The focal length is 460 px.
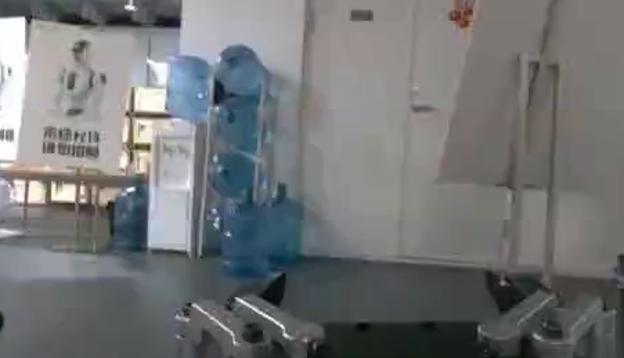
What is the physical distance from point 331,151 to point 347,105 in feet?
1.12

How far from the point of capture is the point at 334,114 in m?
3.26

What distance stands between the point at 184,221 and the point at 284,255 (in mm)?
680

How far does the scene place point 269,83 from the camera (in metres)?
3.20

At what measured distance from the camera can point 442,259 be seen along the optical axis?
3138mm

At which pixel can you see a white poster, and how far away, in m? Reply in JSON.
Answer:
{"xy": [79, 83], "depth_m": 2.568}

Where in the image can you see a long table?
[25, 181]

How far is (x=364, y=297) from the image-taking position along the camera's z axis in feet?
7.96

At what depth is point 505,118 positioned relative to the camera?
1237 mm

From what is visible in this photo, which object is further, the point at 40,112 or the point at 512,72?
the point at 40,112

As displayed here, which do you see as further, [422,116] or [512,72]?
[422,116]

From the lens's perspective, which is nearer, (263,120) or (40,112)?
(40,112)

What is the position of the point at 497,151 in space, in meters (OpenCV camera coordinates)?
(0.533, -0.080, 1.263)

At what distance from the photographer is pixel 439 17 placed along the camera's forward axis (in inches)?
121.31

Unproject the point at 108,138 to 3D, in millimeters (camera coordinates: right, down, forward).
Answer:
(-1091, -219, 2624)

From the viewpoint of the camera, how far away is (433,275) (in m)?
2.89

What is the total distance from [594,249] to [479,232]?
74.4 cm

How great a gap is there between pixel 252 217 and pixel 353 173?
78.1 cm

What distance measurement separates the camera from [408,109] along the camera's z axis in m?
3.15
